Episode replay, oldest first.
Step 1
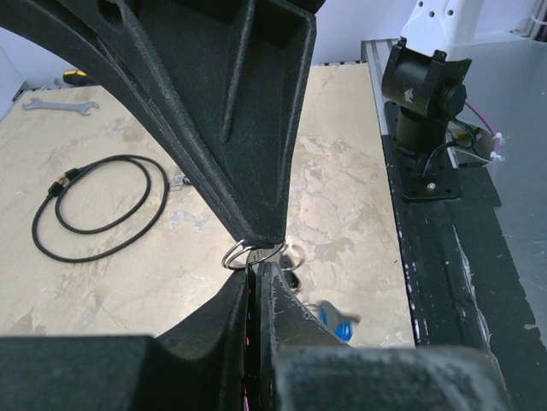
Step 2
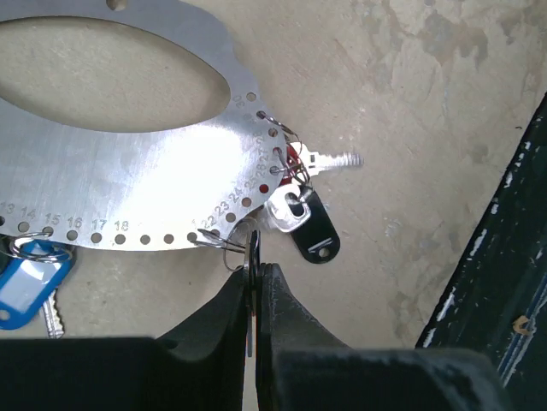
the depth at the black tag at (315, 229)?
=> about 7.8 in
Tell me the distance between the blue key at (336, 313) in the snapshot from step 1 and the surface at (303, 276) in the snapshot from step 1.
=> about 2.3 in
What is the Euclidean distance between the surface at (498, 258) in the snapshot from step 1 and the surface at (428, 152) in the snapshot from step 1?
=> about 6.0 in
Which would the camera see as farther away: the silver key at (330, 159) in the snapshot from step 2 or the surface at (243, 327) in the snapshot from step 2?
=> the silver key at (330, 159) in the snapshot from step 2
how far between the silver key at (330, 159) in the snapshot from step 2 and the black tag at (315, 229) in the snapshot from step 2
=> about 1.6 in
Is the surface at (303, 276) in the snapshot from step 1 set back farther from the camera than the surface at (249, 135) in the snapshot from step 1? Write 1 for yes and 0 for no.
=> 1
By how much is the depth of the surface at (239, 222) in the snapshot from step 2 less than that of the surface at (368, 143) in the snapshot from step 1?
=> 13.7 in
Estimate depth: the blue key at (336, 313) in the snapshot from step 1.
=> about 14.7 in
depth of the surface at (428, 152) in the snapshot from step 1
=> about 18.4 in
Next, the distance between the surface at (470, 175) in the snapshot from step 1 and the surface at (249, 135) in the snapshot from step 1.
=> about 17.0 in
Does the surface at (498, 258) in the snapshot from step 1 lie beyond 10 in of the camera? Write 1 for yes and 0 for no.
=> 1
